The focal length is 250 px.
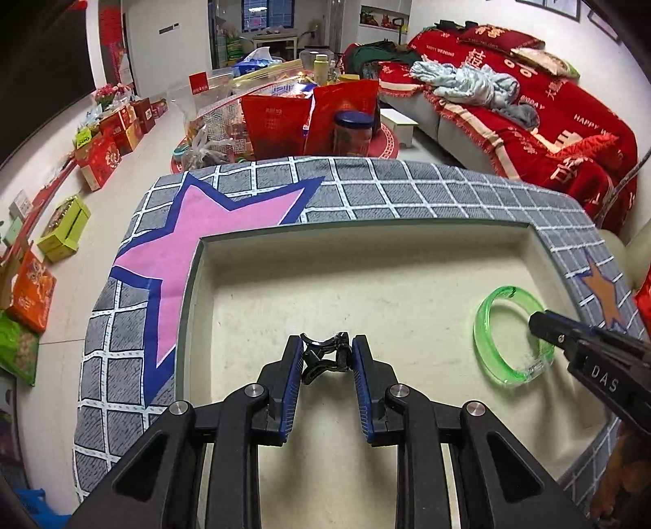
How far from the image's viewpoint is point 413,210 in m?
0.232

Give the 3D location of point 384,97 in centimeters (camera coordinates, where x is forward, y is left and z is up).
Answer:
(162.6, -45.5, 147.5)

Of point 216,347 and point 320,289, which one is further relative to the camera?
point 320,289

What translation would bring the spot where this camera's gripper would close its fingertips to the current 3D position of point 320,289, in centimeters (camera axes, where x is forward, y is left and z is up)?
(3.7, 0.5, 2.7)

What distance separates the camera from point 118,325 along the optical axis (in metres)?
0.141

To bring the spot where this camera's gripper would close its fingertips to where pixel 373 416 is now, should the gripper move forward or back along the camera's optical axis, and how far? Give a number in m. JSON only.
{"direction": "back", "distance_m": 0.061}

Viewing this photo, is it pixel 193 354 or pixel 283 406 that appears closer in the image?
pixel 283 406

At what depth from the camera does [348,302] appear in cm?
16.4

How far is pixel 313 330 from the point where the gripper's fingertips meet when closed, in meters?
0.023

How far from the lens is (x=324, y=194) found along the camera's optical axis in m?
0.235

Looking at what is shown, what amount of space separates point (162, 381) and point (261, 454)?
0.252 ft

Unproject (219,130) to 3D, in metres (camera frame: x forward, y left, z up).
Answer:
(0.513, 0.277, 0.374)

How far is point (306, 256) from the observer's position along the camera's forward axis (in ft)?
0.552

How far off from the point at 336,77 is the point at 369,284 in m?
0.912

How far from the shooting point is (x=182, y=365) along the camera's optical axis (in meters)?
0.106

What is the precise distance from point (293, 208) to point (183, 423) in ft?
0.644

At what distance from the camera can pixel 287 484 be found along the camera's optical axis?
9.9 centimetres

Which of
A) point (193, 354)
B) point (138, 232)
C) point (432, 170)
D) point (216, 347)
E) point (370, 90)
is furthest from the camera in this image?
point (370, 90)

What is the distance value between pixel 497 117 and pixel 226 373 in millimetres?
1436

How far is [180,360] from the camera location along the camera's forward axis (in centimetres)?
10.5

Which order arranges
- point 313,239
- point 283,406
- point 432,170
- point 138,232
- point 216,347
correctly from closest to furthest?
point 283,406
point 216,347
point 313,239
point 138,232
point 432,170

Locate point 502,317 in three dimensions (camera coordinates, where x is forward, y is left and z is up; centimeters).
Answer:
(16.1, -13.6, -3.0)

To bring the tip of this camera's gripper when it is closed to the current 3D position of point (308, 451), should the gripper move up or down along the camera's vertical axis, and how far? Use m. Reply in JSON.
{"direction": "down", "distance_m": 0.057}

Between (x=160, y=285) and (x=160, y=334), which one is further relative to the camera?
(x=160, y=285)

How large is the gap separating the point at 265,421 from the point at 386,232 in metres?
0.139

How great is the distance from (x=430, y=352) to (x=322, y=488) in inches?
4.12

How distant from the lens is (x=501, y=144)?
77.9 centimetres
